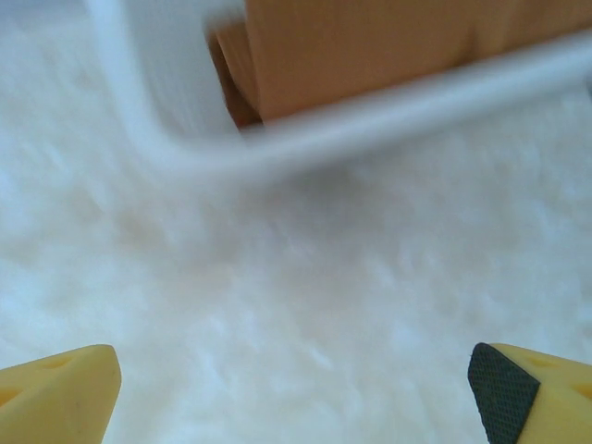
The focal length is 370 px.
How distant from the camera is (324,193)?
24.3cm

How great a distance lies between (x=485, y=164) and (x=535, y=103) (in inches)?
2.66

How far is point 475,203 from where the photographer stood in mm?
237

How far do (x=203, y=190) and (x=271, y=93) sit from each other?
0.317ft

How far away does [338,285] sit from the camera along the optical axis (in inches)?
8.72

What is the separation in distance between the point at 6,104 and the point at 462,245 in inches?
13.81

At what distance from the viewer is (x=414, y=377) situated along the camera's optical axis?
202 millimetres

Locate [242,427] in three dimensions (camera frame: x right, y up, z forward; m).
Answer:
(-0.029, -0.110, 0.196)

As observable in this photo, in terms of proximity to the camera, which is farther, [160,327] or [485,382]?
[160,327]

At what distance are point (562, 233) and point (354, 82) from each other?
16.7 cm

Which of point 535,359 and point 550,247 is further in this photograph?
point 550,247

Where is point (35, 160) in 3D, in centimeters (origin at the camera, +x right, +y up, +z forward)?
(-18.9, 4.8, 26.2)

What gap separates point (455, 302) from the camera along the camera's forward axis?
215 millimetres

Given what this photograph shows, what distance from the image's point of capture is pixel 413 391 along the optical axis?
19.9 cm

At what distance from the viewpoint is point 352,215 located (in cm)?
23.7

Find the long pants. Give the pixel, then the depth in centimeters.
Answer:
(389, 46), 16.9 centimeters

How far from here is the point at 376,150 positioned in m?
0.253
